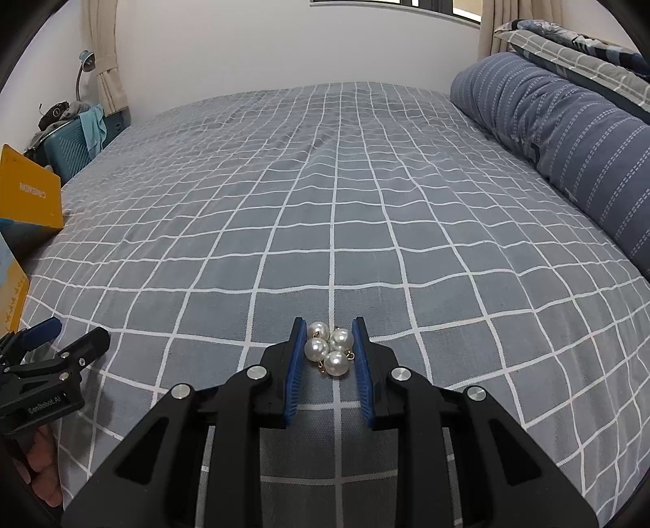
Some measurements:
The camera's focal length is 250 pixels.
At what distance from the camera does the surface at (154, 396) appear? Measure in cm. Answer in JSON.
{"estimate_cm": 9.9}
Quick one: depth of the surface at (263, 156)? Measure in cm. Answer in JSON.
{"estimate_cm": 37.6}
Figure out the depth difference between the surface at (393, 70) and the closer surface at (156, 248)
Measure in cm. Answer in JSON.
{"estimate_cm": 54.9}
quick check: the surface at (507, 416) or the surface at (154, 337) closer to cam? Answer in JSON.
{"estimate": "surface at (507, 416)"}
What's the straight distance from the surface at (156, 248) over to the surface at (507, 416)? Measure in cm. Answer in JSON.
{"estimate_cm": 27.1}
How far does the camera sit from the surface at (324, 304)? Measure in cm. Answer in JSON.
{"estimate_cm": 14.9}
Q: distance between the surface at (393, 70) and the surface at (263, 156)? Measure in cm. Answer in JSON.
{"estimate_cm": 78.0}
